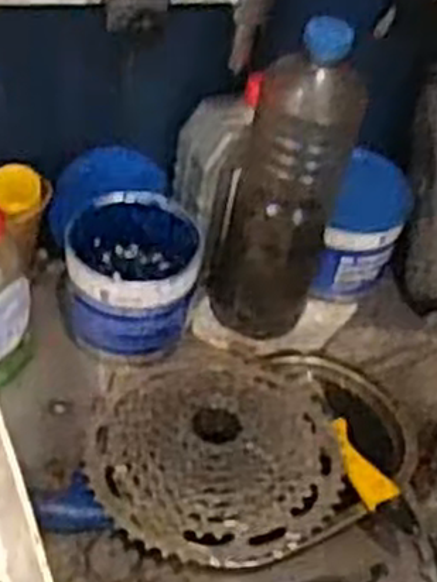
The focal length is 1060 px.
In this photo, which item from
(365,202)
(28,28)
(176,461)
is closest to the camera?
(176,461)

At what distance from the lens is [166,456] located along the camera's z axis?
703mm

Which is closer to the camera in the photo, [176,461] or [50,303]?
[176,461]

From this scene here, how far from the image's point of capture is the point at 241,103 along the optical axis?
796 millimetres

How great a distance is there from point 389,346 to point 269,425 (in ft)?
0.521

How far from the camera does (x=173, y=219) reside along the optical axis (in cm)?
81.8

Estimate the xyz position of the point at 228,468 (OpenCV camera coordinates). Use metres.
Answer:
(0.006, 0.117, 0.693)

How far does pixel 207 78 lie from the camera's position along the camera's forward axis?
2.692 ft

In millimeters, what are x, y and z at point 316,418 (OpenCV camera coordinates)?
(70, 92, 758)

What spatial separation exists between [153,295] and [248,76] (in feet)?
0.584

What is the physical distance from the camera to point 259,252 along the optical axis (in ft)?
2.632

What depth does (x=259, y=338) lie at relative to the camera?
0.851 metres

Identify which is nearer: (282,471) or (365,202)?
(282,471)

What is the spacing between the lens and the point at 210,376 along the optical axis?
0.753m

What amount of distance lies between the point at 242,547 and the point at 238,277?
22.8cm

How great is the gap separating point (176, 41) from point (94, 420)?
293mm

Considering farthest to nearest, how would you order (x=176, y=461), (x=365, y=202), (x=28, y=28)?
(x=365, y=202)
(x=28, y=28)
(x=176, y=461)

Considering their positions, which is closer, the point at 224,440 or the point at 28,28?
the point at 224,440

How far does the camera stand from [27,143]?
820mm

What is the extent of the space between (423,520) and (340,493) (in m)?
0.071

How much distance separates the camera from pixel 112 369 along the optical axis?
2.713 feet

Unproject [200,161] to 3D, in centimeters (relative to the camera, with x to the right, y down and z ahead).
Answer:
(-1.4, -9.9, 81.6)

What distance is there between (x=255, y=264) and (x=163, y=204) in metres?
0.086
